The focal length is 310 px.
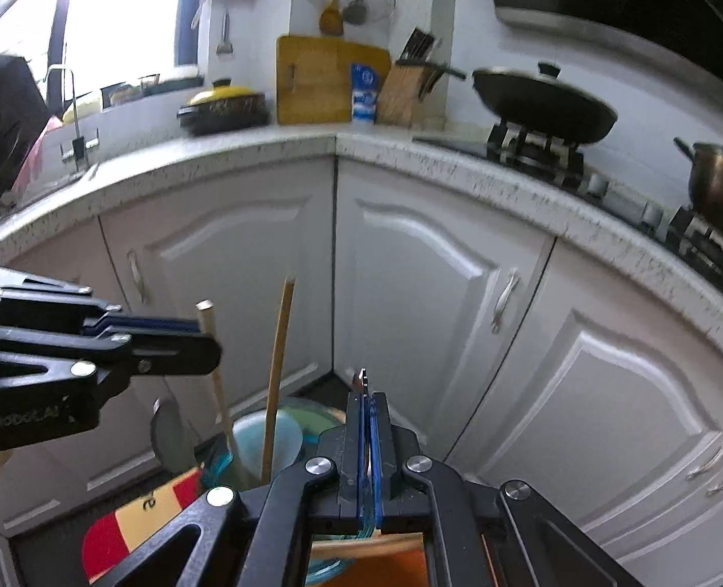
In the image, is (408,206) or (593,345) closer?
(593,345)

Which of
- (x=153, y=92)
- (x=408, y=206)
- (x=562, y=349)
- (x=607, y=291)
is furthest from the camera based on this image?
(x=153, y=92)

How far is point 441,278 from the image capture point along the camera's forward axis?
20.46 inches

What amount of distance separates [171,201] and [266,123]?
48.0 centimetres

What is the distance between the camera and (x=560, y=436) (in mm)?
410

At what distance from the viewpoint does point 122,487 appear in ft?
1.825

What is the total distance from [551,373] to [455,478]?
432 millimetres

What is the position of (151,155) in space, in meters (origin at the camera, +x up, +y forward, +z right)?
(0.299, 0.500, -0.430)

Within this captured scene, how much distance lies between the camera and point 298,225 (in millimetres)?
634

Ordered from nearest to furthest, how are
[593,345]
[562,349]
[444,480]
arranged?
[444,480]
[593,345]
[562,349]

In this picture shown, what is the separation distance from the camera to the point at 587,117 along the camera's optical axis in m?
0.386

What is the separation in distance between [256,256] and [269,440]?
482 millimetres

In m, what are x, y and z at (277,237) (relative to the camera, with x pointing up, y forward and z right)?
(0.114, 0.614, -0.169)

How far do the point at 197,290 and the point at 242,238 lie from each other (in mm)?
132

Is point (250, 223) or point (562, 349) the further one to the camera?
point (250, 223)

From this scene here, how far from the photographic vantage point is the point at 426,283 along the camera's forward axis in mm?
548

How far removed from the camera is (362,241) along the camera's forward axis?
2.109 ft

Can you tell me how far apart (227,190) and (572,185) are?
0.561 meters

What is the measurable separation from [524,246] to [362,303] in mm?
413

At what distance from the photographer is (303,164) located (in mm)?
562

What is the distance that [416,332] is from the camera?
0.616 m

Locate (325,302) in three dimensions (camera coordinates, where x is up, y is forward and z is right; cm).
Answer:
(-2.3, 80.9, -9.3)

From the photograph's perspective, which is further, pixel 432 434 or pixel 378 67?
pixel 378 67
